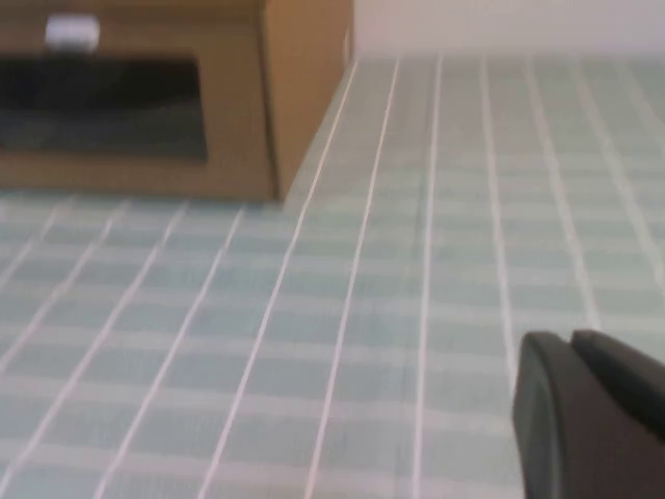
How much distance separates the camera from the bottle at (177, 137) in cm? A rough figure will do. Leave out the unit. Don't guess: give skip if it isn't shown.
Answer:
skip
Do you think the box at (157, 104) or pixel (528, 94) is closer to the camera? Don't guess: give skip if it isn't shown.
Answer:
box at (157, 104)
